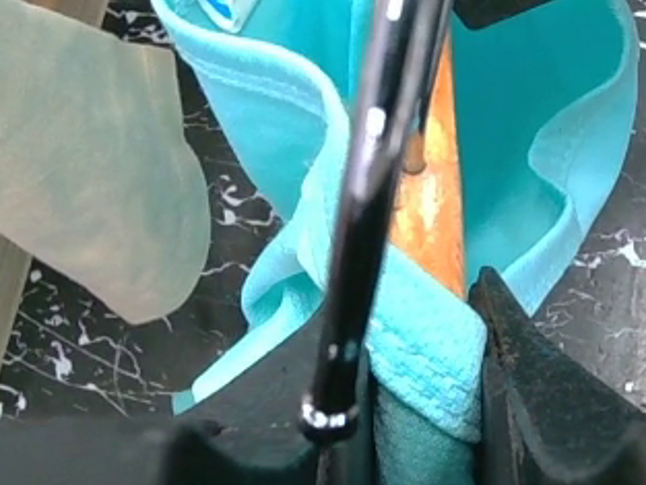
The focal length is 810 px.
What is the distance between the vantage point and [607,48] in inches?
7.80

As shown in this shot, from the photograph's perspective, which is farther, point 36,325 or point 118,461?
point 36,325

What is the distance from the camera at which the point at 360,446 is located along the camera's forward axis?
0.282 ft

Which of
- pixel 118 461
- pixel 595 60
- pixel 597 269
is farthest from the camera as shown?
pixel 597 269

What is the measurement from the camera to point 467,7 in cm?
13.8

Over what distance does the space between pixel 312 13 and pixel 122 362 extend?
0.325m

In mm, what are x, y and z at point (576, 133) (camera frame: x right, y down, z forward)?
(70, -30, 216)

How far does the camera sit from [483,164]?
0.228m

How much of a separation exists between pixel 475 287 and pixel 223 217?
369 mm

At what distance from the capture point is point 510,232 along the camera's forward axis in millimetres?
225

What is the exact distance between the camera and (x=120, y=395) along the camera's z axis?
48.1 cm

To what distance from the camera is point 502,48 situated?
204 mm

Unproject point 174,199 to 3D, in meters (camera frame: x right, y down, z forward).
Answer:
(-0.056, -0.017, 0.324)

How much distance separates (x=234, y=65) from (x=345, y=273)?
0.262 ft

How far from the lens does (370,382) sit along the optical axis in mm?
101

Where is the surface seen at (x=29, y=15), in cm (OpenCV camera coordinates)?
(-8.5, -6.7, 24.6)

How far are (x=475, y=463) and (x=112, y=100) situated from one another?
224mm

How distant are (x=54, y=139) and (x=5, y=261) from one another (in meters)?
0.245

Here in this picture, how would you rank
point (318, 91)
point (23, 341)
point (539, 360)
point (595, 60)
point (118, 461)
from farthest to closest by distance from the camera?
point (23, 341), point (595, 60), point (318, 91), point (539, 360), point (118, 461)

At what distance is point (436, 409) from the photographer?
0.318 ft

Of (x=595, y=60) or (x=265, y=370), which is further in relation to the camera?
(x=595, y=60)

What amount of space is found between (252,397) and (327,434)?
1.4 centimetres

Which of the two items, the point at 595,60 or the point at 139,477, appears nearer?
the point at 139,477
